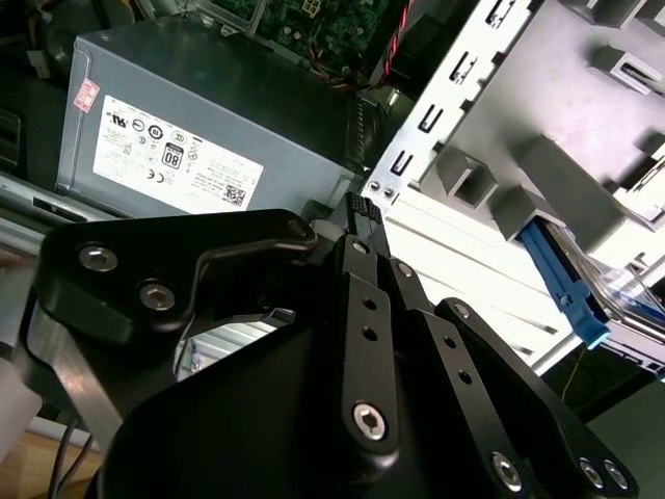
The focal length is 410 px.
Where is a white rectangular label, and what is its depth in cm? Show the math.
Location: (143, 153)
Edges: (99, 133), (250, 201)
Apparent size = sqrt((250 - 99)^2 + (201 - 133)^2) = 166 px
Actual size ≈ 7.7 cm
Distance from the camera = focal length * actual size / apparent size = 410 * 7.7 / 166 = 19.0 cm
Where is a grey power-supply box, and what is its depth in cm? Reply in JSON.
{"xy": [190, 120], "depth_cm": 18.9}
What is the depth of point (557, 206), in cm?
28.1
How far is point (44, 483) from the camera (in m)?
0.97
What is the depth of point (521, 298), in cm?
44.0
